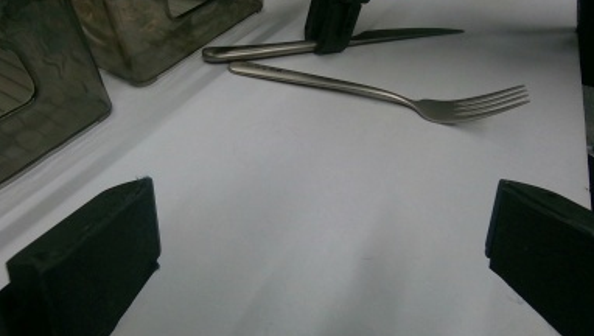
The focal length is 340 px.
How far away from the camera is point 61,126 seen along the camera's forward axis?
177 mm

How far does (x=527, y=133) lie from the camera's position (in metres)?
0.222

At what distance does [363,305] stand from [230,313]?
5.4cm

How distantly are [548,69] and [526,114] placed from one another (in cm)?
7.6

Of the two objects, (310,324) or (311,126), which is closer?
(310,324)

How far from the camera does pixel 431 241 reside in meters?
0.163

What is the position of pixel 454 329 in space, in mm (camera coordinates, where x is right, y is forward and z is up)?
(64, 137, -66)

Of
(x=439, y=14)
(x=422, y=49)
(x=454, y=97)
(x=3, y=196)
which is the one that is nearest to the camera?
(x=3, y=196)

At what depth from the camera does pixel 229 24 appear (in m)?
0.269

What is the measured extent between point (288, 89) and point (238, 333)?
156mm

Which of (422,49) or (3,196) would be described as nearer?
(3,196)

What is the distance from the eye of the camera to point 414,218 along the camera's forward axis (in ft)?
0.561

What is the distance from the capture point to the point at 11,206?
156 mm

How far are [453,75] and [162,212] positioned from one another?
228mm

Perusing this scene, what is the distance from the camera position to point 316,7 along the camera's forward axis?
0.251 meters

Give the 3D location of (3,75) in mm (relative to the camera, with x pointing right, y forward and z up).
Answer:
(-186, 210, 59)

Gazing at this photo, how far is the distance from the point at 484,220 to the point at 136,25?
0.221 meters

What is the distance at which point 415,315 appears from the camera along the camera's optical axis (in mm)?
140

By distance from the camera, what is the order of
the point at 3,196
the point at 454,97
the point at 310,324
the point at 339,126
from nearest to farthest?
the point at 310,324, the point at 3,196, the point at 339,126, the point at 454,97

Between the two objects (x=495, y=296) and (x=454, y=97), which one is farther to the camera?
(x=454, y=97)

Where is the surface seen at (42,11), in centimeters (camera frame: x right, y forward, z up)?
(-11.3, 14.7, 6.9)

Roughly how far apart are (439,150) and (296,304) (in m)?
0.128

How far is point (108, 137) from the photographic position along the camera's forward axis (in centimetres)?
18.9
